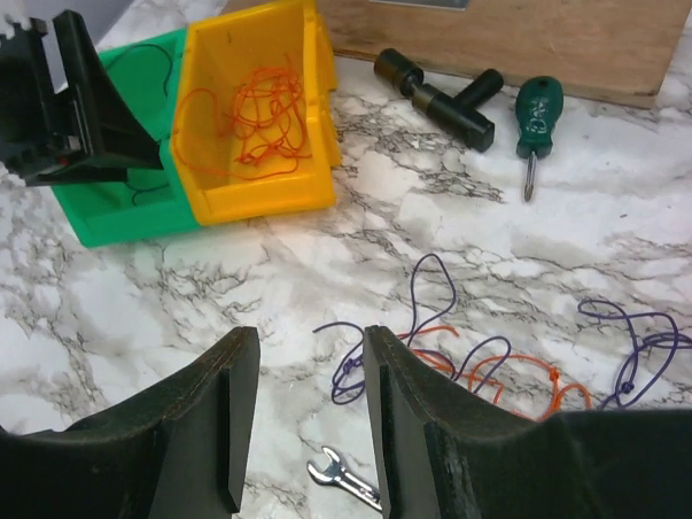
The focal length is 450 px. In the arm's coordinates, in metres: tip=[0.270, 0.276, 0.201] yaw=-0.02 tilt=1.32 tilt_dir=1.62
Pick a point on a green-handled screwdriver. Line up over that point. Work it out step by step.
Green-handled screwdriver: pixel (539, 100)
Spot straight below the gripper: (393, 415)
Gap right in the image ≈ 0.131 m
Gap up in the image ≈ 0.215 m
Image right, in the arm's axes = (cos(yaw), sin(yaw)) = (cos(-0.02), sin(-0.02)) = (1.000, -0.020)
Image up, in the arm's axes = (-sin(yaw), cos(yaw)) = (0.020, 1.000)
Move = gap right · image right + gap up · image up = 0.131 · (1.000, -0.020) + 0.215 · (0.020, 1.000) = (0.135, 0.212) m
New position = tip + move = (0.270, 0.276) + (0.135, 0.212) = (0.405, 0.488) m
Length of the move = √(0.135² + 0.212²) = 0.251 m
Lined up to begin with (within 0.02 m)? 0.251 ≥ 0.02, so no
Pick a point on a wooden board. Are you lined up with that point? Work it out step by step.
Wooden board: pixel (608, 48)
Spot straight below the gripper: (393, 415)
Gap right in the image ≈ 0.194 m
Gap up in the image ≈ 0.267 m
Image right, in the arm's axes = (cos(yaw), sin(yaw)) = (cos(-0.02), sin(-0.02)) = (1.000, -0.020)
Image up, in the arm's axes = (-sin(yaw), cos(yaw)) = (0.020, 1.000)
Move = gap right · image right + gap up · image up = 0.194 · (1.000, -0.020) + 0.267 · (0.020, 1.000) = (0.199, 0.263) m
New position = tip + move = (0.270, 0.276) + (0.199, 0.263) = (0.469, 0.539) m
Length of the move = √(0.199² + 0.263²) = 0.330 m
Lined up (within 0.02 m)? 0.330 ≥ 0.02, so no
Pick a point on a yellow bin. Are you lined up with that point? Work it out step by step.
Yellow bin: pixel (280, 33)
Spot straight below the gripper: (393, 415)
Gap right in the image ≈ -0.067 m
Gap up in the image ≈ 0.323 m
Image right, in the arm's axes = (cos(yaw), sin(yaw)) = (cos(-0.02), sin(-0.02)) = (1.000, -0.020)
Image up, in the arm's axes = (-sin(yaw), cos(yaw)) = (0.020, 1.000)
Move = gap right · image right + gap up · image up = -0.067 · (1.000, -0.020) + 0.323 · (0.020, 1.000) = (-0.061, 0.324) m
New position = tip + move = (0.270, 0.276) + (-0.061, 0.324) = (0.209, 0.600) m
Length of the move = √((-0.061)² + 0.324²) = 0.330 m
Lined up (within 0.02 m)? 0.330 ≥ 0.02, so no
